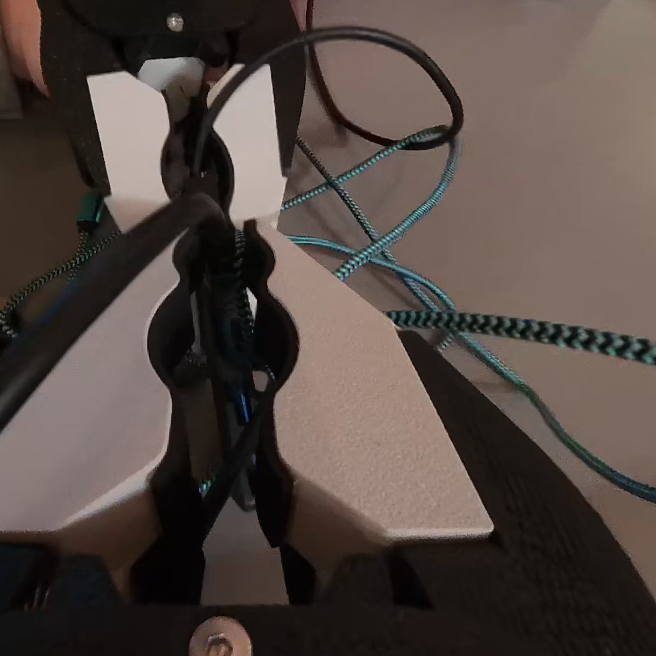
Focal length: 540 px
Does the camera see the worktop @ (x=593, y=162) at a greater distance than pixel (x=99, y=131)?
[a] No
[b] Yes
[b] Yes
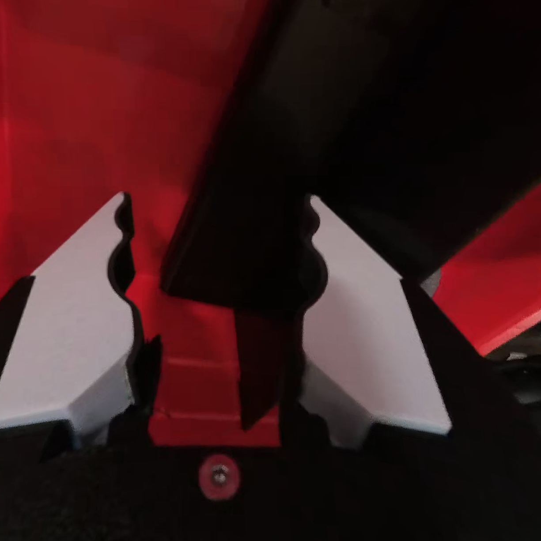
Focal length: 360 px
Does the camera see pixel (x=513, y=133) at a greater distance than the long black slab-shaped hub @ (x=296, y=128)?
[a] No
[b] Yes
[a] No
